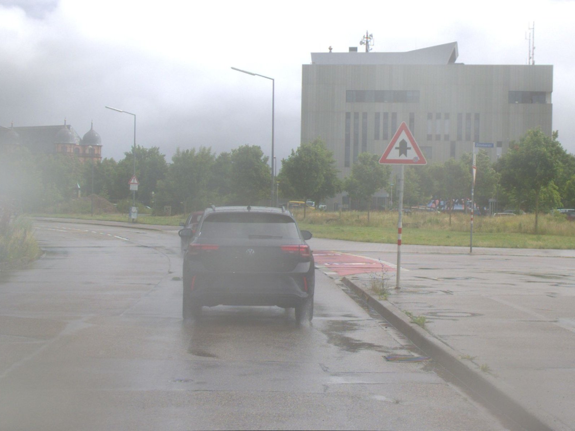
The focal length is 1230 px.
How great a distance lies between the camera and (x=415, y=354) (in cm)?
1342

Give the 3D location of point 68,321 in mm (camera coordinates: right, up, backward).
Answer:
(-2873, -1389, -16163)

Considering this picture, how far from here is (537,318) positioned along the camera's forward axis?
16087 millimetres

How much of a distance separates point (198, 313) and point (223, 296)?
1.24 feet

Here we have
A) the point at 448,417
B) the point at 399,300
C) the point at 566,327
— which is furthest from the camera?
the point at 399,300

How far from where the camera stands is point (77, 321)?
16144 millimetres

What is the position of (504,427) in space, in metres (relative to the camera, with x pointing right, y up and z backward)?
(1.58, -1.54, -9.00)

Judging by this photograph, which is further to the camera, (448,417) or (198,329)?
(198,329)

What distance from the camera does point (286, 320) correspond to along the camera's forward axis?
51.0 feet

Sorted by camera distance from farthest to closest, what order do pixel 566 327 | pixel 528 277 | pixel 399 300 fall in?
pixel 528 277 → pixel 399 300 → pixel 566 327

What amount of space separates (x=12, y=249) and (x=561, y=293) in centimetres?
1434

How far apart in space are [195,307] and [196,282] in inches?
13.6

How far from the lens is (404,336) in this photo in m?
15.2

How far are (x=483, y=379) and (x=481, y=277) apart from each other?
10.4m

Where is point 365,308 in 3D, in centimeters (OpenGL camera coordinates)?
(120, -142, -1894)

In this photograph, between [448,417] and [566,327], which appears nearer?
[448,417]

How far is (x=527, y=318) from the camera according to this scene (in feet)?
53.2

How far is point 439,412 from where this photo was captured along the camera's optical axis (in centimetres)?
948

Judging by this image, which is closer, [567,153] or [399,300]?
[399,300]

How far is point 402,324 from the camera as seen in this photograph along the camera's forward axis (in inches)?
645

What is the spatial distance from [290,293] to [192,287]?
124 centimetres

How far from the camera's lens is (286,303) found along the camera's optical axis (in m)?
15.6

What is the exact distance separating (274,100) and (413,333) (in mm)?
7011
